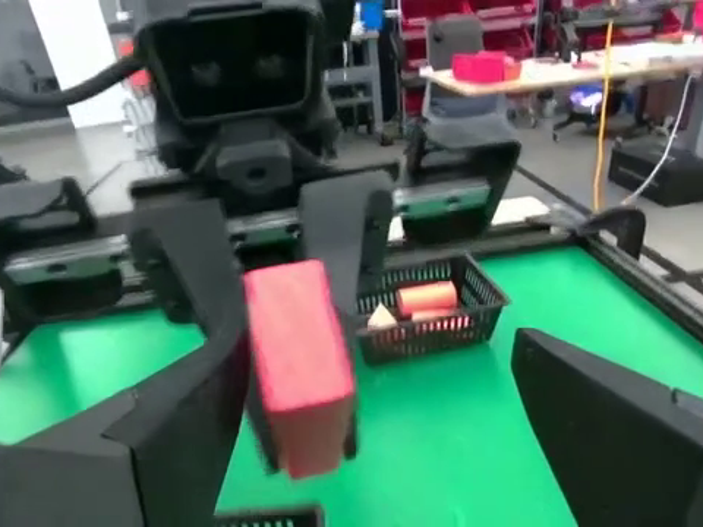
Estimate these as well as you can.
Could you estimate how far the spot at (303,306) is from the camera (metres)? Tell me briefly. Its depth is about 0.10m.
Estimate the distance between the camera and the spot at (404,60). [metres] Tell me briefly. It's about 4.62m away.
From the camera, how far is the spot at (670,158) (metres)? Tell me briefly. Estimated at 2.76m.
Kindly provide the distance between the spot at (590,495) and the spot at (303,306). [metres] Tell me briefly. approx 0.06m
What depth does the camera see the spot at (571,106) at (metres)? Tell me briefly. Estimated at 4.24m.
